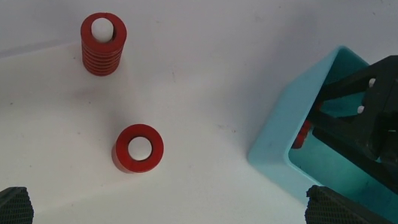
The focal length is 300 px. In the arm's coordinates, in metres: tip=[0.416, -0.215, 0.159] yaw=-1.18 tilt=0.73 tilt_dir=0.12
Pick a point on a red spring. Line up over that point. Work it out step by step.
Red spring: pixel (139, 148)
Going straight down, the gripper lands at: (123, 191)
Gap right in the picture ≈ 0.003 m
Gap up in the picture ≈ 0.027 m
Picture right, in the arm's axes = (cos(yaw), sin(yaw)) = (cos(-1.18), sin(-1.18)) = (0.381, -0.925)
Picture up, in the arm's axes = (-sin(yaw), cos(yaw)) = (0.925, 0.381)
Move = gap right × picture right + gap up × picture up = 0.003 × (0.381, -0.925) + 0.027 × (0.925, 0.381) = (0.026, 0.008) m
New position = tip + move = (0.416, -0.215) + (0.026, 0.008) = (0.442, -0.207) m
Distance to move = √(0.026² + 0.008²) = 0.027 m
Lined up already (within 0.02 m)? 0.027 ≥ 0.02, so no
